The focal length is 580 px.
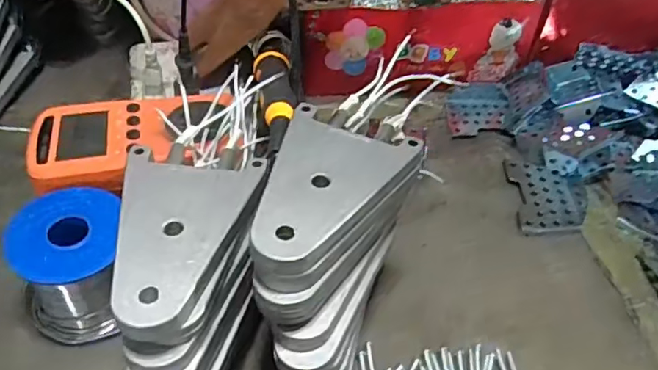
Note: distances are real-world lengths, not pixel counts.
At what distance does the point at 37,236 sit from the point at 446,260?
24.5cm

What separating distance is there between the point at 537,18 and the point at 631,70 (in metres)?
0.10

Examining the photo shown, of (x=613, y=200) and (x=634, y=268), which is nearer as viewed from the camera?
(x=634, y=268)

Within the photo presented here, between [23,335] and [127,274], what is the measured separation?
0.13m

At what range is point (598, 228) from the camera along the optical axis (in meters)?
0.41

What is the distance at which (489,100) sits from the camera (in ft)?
1.65

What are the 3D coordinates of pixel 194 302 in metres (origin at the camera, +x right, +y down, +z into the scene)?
(-0.056, 0.049, 0.242)

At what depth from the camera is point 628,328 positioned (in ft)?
1.18

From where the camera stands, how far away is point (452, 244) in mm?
395

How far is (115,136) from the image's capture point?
0.35 m

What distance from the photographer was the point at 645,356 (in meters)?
0.35

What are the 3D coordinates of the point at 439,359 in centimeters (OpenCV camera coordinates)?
(6.3, 10.0, 33.1)

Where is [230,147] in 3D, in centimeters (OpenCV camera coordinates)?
(-5.2, -2.0, 30.9)

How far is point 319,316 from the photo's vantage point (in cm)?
26.8

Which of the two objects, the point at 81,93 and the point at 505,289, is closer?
the point at 505,289

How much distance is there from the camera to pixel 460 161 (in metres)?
0.45

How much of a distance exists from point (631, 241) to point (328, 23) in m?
0.28

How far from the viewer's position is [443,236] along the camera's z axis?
1.315 ft

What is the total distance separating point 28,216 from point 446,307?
0.803ft

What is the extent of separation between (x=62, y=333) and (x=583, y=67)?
17.82 inches

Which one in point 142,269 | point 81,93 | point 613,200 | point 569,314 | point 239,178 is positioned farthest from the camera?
point 81,93

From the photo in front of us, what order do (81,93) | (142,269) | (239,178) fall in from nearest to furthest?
(142,269)
(239,178)
(81,93)

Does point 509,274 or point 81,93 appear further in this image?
point 81,93
